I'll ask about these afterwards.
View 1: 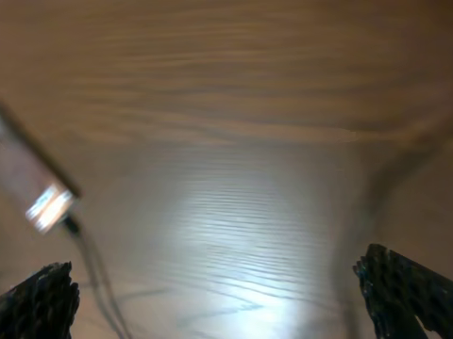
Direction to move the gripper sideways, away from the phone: right.
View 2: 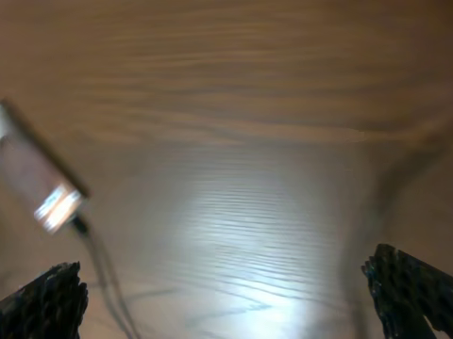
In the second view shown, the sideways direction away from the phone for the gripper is right.
